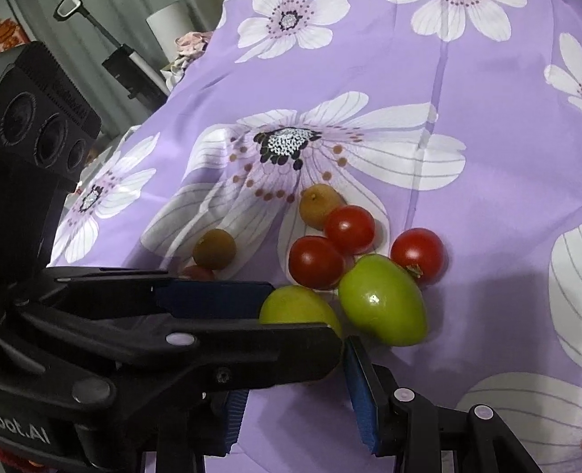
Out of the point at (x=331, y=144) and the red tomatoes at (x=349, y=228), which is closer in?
the red tomatoes at (x=349, y=228)

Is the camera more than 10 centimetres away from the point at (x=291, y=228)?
yep

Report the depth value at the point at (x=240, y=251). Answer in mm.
179 millimetres

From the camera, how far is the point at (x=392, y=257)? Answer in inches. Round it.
5 inches

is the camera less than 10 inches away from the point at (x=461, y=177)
yep

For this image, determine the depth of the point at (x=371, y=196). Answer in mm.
164 millimetres

